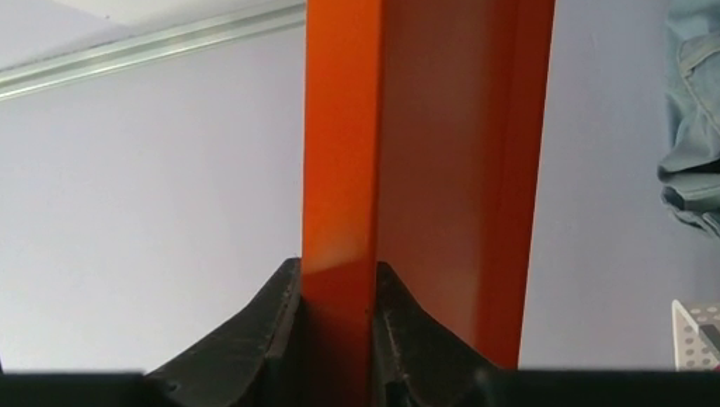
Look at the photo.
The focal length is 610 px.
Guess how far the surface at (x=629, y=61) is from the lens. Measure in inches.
26.1 inches
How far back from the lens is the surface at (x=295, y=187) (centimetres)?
72.5 centimetres
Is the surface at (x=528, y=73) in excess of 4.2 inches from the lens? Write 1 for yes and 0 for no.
1
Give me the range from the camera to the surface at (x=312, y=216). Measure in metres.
0.115 metres
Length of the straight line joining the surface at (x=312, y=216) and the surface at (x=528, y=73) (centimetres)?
16.7 centimetres
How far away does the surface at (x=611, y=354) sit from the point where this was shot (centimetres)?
71.3 centimetres
